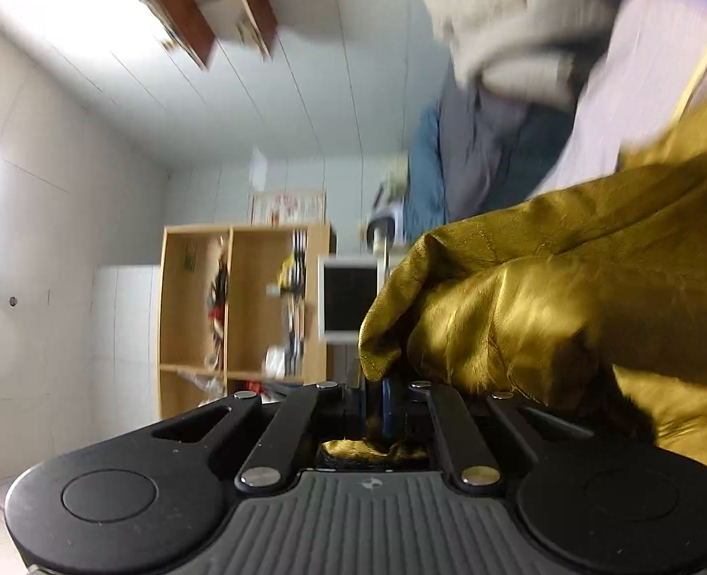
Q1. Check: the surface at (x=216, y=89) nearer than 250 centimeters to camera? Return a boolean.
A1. true

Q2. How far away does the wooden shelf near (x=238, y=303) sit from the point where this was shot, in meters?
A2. I'd say 1.716 meters.

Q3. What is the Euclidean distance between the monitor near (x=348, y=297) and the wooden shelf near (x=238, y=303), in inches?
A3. 21.8 inches or so.

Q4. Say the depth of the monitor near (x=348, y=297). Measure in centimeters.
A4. 154.4 centimeters from the camera.

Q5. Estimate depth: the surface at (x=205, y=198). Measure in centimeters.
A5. About 269.8 centimeters.

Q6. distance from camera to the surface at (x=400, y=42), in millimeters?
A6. I'd estimate 1399 millimeters.

